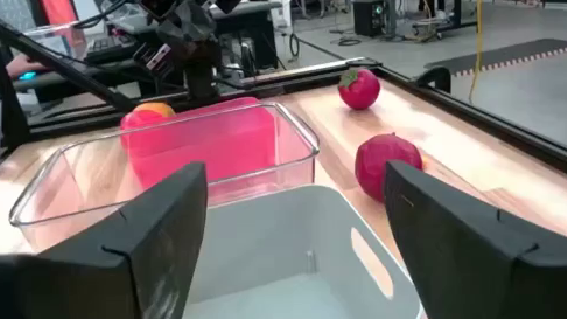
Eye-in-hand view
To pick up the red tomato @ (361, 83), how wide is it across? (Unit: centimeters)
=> Something like 7 centimetres.
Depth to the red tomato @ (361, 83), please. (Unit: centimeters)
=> 61 centimetres.
